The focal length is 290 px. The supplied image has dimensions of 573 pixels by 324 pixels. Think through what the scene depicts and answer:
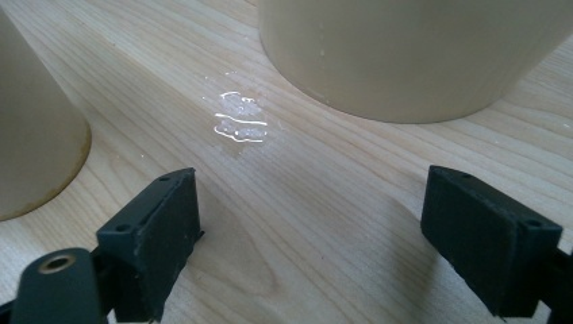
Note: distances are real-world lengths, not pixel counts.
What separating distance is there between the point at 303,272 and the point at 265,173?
38 mm

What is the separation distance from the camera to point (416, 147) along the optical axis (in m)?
0.12

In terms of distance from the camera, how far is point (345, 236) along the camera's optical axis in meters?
0.10

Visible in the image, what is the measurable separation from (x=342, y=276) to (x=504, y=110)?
10.3 cm

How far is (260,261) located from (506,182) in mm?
96

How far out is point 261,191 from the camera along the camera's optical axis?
0.11 metres

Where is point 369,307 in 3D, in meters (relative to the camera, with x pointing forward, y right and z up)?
(0.090, 0.026, -0.045)

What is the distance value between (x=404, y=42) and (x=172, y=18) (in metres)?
0.13

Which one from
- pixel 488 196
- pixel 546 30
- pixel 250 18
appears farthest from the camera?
pixel 250 18

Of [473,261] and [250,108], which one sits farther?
[250,108]

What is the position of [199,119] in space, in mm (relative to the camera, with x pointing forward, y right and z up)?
(125, -37, 18)

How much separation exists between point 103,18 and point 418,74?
0.16m

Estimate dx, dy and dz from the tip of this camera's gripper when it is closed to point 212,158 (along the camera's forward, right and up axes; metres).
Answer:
(0.003, -0.038, 0.008)

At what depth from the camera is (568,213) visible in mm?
104

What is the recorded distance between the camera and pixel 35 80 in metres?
0.09

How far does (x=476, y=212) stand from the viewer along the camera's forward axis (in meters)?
0.07

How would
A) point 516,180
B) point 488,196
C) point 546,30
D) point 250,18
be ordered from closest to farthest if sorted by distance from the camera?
point 488,196, point 546,30, point 516,180, point 250,18

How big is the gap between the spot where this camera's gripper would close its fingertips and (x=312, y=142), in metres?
0.02

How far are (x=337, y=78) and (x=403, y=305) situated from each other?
81mm

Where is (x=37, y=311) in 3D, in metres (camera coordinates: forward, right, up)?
(0.044, -0.037, -0.023)

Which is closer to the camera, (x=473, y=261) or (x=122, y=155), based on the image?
(x=473, y=261)

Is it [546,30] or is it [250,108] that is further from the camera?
[250,108]

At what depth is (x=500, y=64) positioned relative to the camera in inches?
3.88

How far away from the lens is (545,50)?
0.332 feet

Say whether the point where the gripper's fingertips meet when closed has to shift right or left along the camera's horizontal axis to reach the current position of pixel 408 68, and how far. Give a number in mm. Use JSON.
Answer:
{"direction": "right", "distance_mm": 32}

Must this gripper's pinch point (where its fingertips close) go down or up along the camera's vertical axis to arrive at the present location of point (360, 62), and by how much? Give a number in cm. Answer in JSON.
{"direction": "up", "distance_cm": 4.1}

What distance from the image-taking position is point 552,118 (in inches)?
4.93
